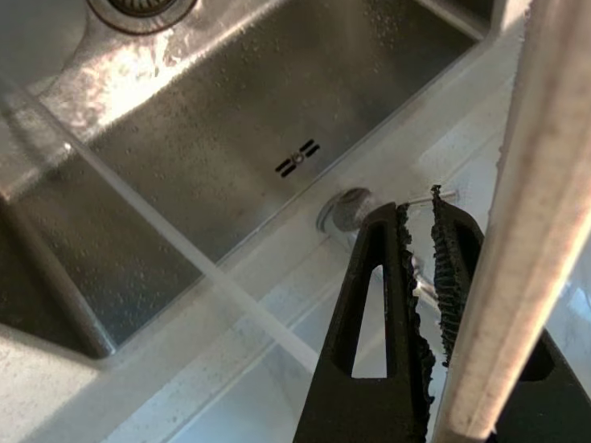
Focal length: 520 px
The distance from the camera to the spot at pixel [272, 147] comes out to 53cm.
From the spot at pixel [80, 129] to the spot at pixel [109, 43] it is 9cm.
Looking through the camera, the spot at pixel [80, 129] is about 55cm away.
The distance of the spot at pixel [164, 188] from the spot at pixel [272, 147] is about 11cm.
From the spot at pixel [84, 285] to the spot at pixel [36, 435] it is 13cm.
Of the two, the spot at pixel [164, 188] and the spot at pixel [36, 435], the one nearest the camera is the spot at pixel [36, 435].
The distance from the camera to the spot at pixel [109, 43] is 51cm.
